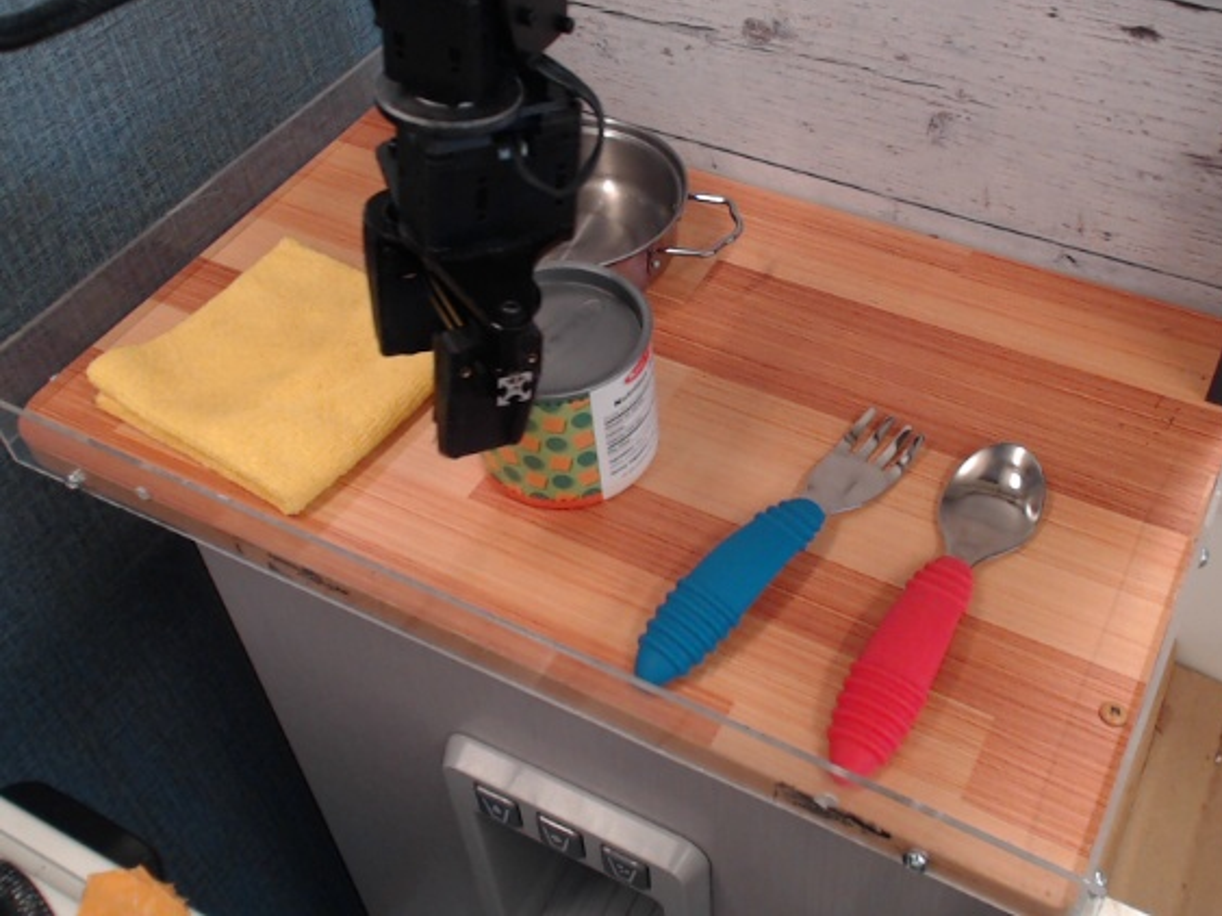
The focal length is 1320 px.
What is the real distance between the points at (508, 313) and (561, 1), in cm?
8.7
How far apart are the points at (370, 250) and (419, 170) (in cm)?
6.9
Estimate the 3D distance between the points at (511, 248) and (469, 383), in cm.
4.1
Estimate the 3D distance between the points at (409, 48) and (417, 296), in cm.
10.7
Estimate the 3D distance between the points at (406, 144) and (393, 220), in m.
0.052
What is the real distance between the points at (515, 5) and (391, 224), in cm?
10.6
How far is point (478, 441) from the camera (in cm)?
40.4
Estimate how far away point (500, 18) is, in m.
0.336
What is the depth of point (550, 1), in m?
0.354
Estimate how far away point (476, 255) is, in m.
0.377
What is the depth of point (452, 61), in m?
0.342
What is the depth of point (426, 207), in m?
0.367
